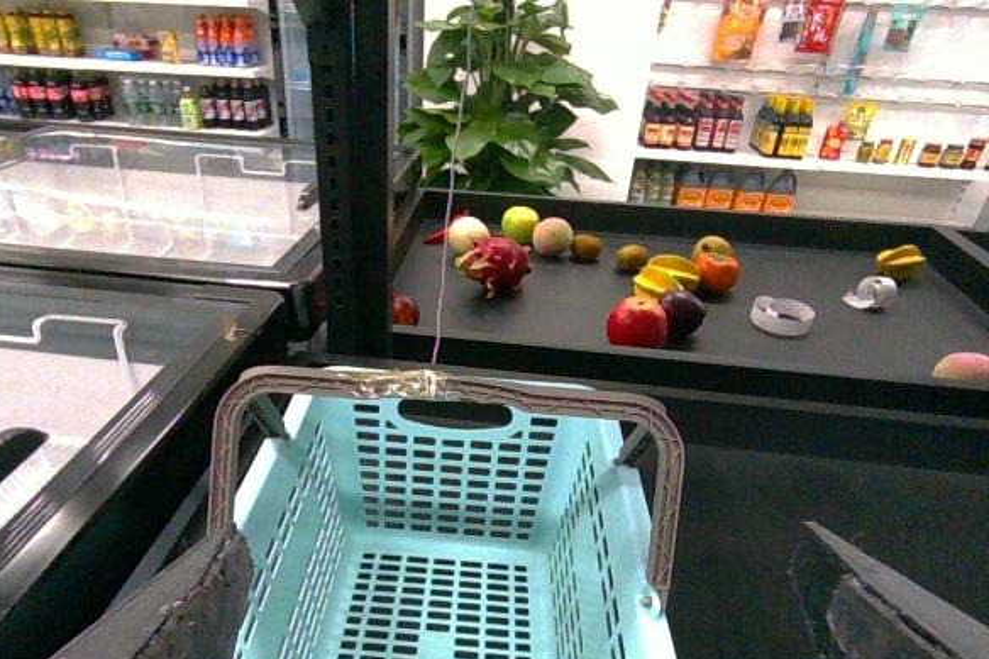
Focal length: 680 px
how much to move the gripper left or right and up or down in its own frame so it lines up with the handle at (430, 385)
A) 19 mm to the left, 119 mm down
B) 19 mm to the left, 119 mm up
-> A) 19 mm to the left, 119 mm down
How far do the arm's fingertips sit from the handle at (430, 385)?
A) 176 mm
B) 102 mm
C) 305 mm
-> C) 305 mm
